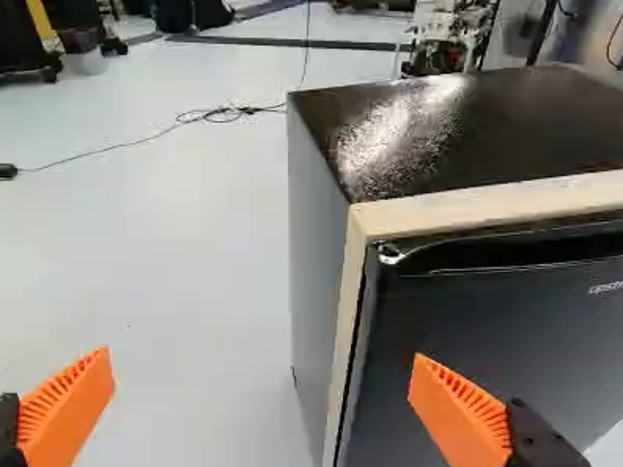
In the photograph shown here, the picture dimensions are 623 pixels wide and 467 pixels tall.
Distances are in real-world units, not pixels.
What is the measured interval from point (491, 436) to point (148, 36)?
586.9 centimetres

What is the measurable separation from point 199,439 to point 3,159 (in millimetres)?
2343

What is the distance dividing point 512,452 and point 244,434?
3.111 feet

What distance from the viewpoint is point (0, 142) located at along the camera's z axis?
244.1cm

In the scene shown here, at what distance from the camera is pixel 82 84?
11.384 ft

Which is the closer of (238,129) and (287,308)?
(287,308)

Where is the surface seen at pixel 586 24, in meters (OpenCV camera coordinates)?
(1.959, -1.481, 3.083)

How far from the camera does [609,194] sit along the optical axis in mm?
380

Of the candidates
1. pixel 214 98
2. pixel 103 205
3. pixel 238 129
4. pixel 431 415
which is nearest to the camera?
pixel 431 415

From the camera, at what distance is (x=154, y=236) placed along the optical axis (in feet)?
5.248

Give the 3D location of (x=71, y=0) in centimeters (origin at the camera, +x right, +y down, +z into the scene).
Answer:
(-225.4, -218.4, 352.5)

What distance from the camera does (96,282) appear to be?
1.352 m

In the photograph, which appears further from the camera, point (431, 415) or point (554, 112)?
point (554, 112)

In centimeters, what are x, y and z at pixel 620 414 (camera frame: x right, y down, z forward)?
(48.2, 28.5, 60.1)

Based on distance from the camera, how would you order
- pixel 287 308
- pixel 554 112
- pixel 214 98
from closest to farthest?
1. pixel 554 112
2. pixel 287 308
3. pixel 214 98

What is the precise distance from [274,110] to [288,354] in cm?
213.6

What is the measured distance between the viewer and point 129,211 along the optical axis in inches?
69.26

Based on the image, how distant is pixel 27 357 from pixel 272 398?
0.809m

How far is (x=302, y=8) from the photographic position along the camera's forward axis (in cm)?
634.5

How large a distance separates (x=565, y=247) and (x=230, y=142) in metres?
2.256

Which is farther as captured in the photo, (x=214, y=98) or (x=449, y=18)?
(x=214, y=98)

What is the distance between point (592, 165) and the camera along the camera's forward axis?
424mm

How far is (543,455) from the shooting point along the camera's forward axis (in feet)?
0.371
